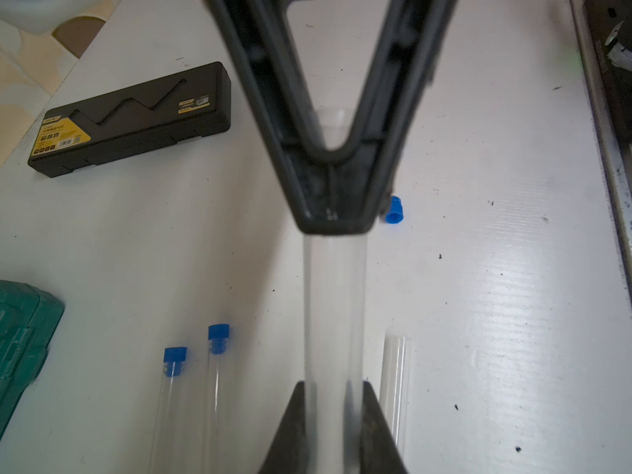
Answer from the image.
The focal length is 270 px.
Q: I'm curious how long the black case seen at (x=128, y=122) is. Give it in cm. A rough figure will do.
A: 24 cm
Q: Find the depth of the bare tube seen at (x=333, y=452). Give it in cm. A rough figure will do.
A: 7 cm
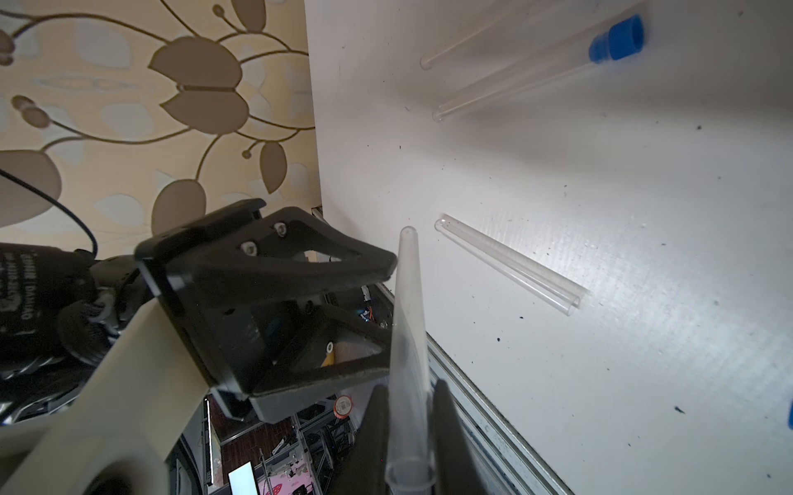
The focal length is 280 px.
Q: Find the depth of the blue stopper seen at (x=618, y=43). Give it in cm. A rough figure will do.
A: 14 cm
